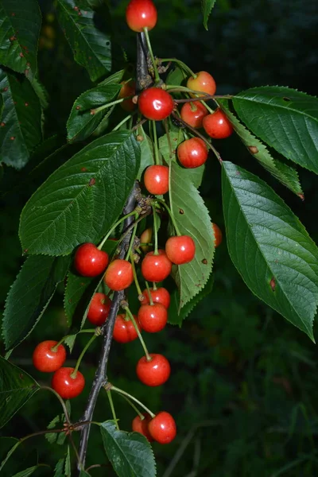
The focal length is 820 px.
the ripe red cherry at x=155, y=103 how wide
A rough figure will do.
19 millimeters.
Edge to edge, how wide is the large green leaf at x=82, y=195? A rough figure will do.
43 millimeters.
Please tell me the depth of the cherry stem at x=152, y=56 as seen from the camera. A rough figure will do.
458 millimeters.
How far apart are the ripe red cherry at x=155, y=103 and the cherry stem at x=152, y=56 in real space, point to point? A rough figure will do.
37 millimeters.
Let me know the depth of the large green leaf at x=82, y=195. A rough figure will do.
460 millimeters.
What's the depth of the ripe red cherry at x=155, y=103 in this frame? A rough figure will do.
437 millimeters.
